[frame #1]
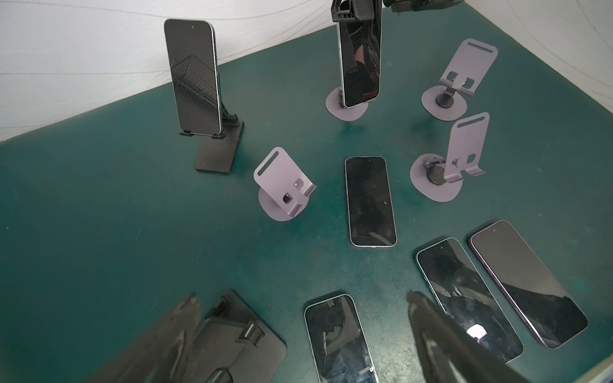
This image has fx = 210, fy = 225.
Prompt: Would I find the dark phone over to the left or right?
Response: left

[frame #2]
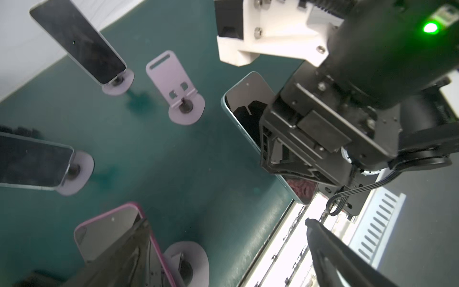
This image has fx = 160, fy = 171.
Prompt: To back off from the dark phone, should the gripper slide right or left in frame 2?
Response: right

